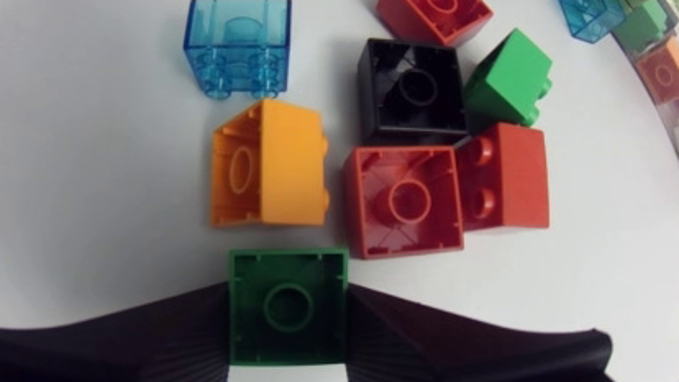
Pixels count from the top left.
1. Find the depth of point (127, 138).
11.6 cm
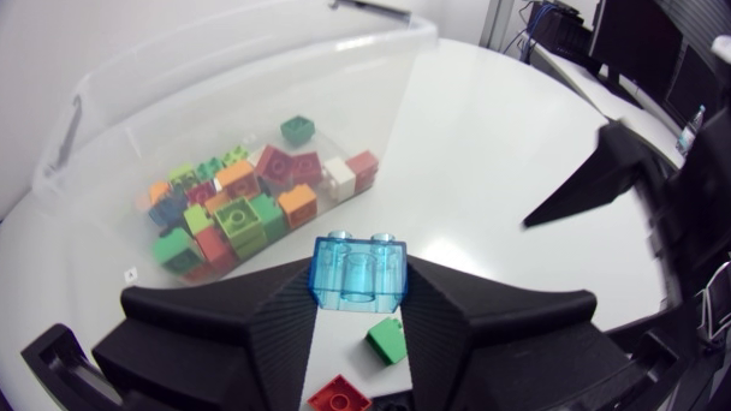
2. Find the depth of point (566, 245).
26.7 cm
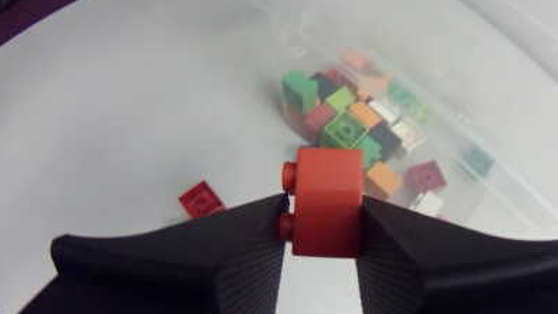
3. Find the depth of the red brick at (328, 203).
9.5 cm
